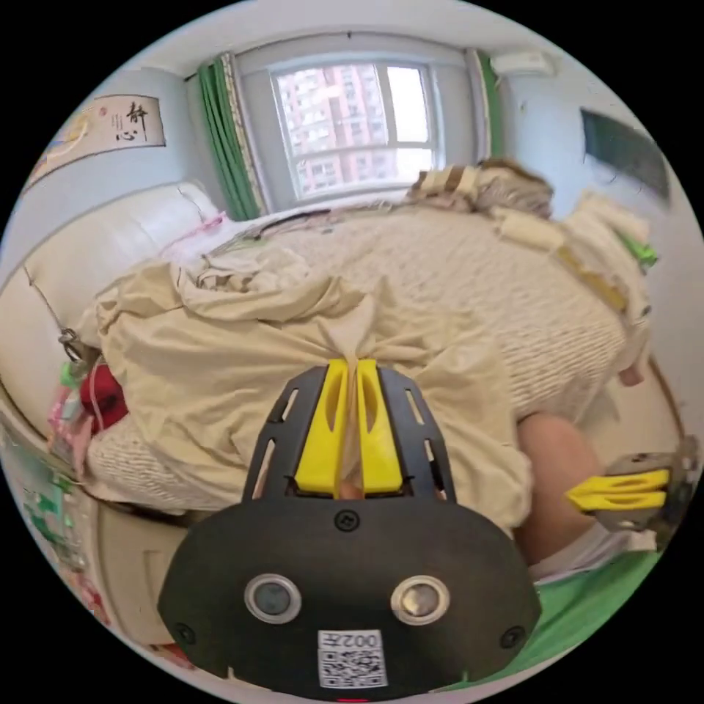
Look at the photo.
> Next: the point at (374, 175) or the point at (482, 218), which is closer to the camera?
the point at (482, 218)
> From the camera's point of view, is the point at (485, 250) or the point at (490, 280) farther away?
the point at (485, 250)
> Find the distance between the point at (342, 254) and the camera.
approximately 57.6 centimeters
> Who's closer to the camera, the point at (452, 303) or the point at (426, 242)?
the point at (452, 303)
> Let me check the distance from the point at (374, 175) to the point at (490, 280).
approximately 257.7 centimeters
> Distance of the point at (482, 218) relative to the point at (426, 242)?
approximately 57.5 centimeters
